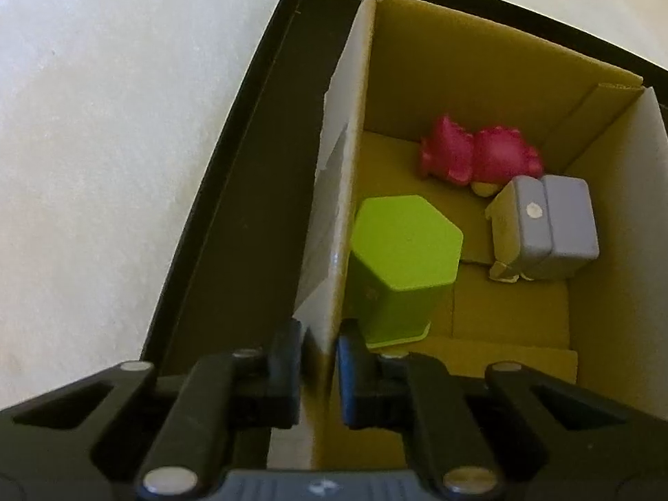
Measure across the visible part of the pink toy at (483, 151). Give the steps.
True size: about 3.4 cm
Opposite edges: (475, 191), (488, 127)
Size in the image = sqrt((488 - 475)^2 + (191 - 127)^2) = 65 px
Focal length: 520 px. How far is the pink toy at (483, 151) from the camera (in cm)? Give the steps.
Distance from the camera = focal length * true size / size in the image = 520 * 3.4 / 65 = 27.2 cm
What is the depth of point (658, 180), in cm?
19.8
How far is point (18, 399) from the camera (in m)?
0.204
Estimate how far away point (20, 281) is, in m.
0.228
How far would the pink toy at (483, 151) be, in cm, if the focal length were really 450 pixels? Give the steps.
Distance from the camera = focal length * true size / size in the image = 450 * 3.4 / 65 = 23.5 cm
